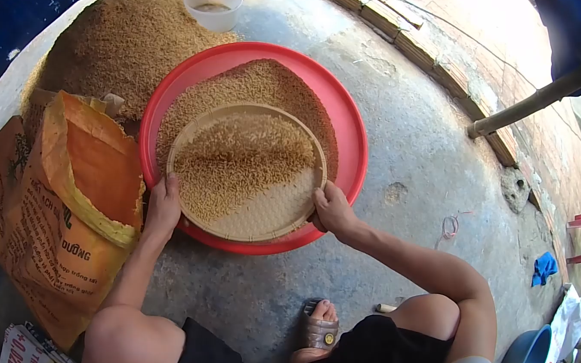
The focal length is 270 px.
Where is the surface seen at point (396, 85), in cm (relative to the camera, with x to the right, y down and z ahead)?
(36.8, -32.2, 80.6)

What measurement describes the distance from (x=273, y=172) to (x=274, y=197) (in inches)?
1.69

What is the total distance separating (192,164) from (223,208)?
92 millimetres

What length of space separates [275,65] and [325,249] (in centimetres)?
44.8

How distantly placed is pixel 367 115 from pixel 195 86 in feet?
1.575

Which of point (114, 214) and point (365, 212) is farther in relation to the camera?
point (365, 212)

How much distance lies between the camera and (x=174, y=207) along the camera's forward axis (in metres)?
0.358

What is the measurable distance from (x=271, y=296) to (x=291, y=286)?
2.08 inches

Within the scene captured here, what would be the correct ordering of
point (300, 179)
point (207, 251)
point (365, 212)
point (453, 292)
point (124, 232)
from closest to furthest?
point (453, 292)
point (124, 232)
point (300, 179)
point (207, 251)
point (365, 212)

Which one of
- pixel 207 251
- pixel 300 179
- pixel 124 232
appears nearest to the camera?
pixel 124 232

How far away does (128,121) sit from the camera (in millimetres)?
539

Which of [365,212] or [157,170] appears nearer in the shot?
[157,170]

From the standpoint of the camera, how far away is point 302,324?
21.26 inches

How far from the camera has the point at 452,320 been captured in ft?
0.768

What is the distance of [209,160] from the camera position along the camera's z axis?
425mm

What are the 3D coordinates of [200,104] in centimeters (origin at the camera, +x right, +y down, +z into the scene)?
(-18.2, -16.4, 51.5)

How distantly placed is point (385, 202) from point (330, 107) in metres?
0.288

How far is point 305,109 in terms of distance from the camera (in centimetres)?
62.3

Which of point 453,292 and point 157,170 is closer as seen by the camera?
point 453,292

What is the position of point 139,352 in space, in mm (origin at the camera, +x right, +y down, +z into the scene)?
(-131, 158, 174)

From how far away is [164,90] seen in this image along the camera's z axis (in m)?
0.475

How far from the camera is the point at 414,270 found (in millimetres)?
338

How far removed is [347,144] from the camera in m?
0.584
